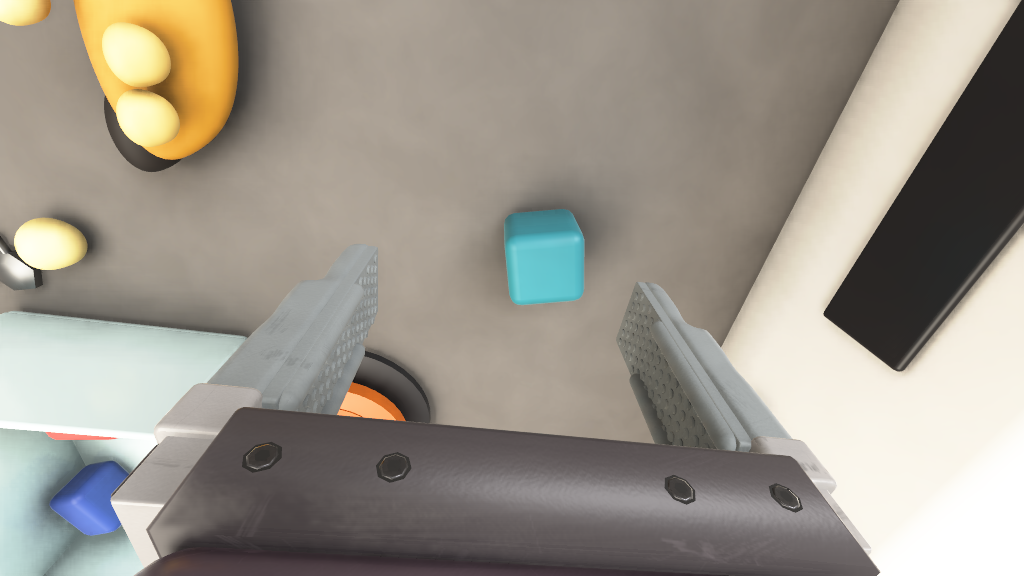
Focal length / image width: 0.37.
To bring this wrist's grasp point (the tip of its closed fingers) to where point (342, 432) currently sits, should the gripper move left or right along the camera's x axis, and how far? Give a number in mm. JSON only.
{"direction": "left", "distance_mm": 23}

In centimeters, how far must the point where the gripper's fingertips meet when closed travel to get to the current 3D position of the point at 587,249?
13.6

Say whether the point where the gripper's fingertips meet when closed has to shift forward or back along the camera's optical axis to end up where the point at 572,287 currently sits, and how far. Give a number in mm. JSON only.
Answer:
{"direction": "forward", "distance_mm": 78}

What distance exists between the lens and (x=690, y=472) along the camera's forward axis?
0.065 m

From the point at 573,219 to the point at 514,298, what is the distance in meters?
0.059

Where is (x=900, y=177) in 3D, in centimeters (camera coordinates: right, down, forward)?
(19.2, -5.5, 19.8)

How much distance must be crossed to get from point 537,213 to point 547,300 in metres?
0.056

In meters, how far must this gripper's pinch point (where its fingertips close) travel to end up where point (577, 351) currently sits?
0.179

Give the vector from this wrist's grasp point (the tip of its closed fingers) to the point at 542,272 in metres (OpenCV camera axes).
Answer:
(0.020, -0.012, 0.073)

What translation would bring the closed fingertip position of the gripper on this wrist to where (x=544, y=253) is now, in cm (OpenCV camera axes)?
(2.0, -2.2, 6.8)

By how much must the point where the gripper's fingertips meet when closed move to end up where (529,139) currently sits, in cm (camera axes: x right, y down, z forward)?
(1.3, -9.2, 8.6)

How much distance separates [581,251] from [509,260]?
0.132 feet

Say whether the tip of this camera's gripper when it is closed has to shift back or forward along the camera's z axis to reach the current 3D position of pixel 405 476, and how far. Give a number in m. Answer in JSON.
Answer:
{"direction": "back", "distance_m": 0.097}

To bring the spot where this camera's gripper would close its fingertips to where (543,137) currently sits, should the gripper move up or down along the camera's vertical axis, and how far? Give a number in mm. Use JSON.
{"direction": "up", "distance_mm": 93}

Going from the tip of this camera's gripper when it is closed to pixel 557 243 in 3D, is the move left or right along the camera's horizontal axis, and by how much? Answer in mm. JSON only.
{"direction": "right", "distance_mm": 27}

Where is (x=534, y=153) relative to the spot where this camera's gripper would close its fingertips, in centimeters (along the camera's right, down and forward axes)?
(1.6, -8.5, 9.0)

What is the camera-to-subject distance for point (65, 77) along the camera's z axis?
0.714 feet

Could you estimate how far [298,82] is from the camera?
0.222 metres

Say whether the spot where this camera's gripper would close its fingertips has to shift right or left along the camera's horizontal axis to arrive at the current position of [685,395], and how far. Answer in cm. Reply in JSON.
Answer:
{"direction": "right", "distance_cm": 5.0}

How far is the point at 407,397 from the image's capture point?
32.2 cm
